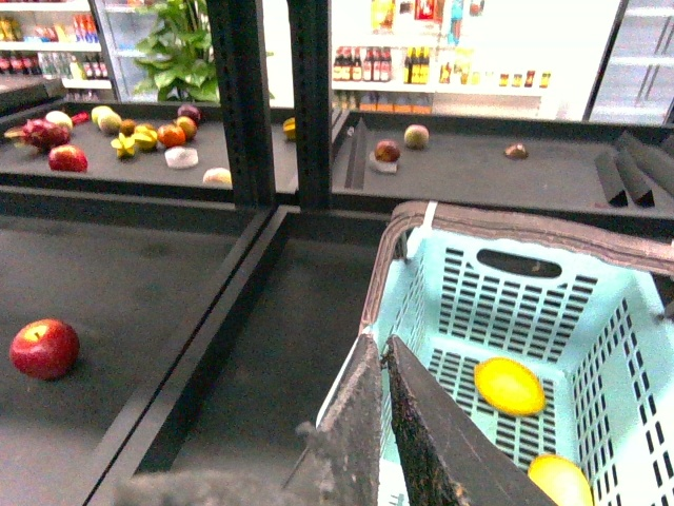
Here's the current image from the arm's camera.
### Work out how far point (56, 381) is from the camera's viewpoint. (in centimeters) Return JSON.
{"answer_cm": 59.3}

### Work out how far the lemon at (511, 387) is from the camera's viewpoint. (in centimeters) Return JSON.
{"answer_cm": 52.9}

### Work out how far the mango at (560, 480) is from the camera's viewpoint. (in centimeters) Return JSON.
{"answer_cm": 41.7}

### Work out how far point (583, 346) is from the camera's viewpoint. (in centimeters) Return JSON.
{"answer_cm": 55.8}

### Work out how far point (645, 380) is from the camera's viewpoint. (in centimeters) Return JSON.
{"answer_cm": 40.9}

### Work out how far the red apple at (45, 349) is from the camera's viewpoint. (in centimeters) Return JSON.
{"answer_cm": 57.4}

### Distance from camera to point (152, 401) minus distance to point (395, 404): what is it in centimeters? Return JSON.
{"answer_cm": 42.9}

